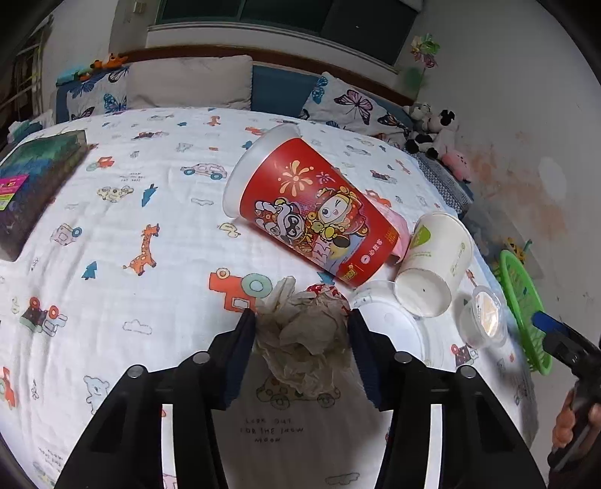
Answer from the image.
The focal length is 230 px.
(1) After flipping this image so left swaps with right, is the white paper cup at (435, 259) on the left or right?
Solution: left
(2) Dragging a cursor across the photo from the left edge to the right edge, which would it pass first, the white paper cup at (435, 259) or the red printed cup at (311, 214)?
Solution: the red printed cup
